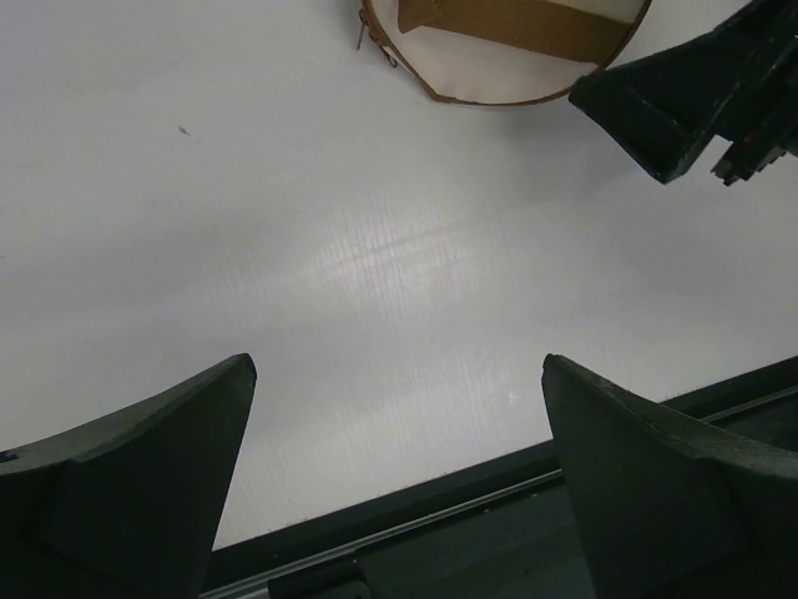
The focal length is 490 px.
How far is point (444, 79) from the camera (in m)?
0.330
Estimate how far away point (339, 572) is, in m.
0.345
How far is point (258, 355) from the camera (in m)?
0.320
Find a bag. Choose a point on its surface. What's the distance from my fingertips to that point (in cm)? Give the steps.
Where the fingertips would meet: pixel (386, 375), depth: about 14.9 cm
Bag: pixel (489, 53), depth: about 33.6 cm
Forward = object depth - fingertip depth = 33.6 - 14.9 = 18.7 cm
Right of the fingertips: about 7.1 cm
Down from the fingertips: about -20.7 cm
Distance = sqrt(forward^2 + right^2 + down^2) = sqrt(18.7^2 + 7.1^2 + (-20.7)^2) = 28.8 cm
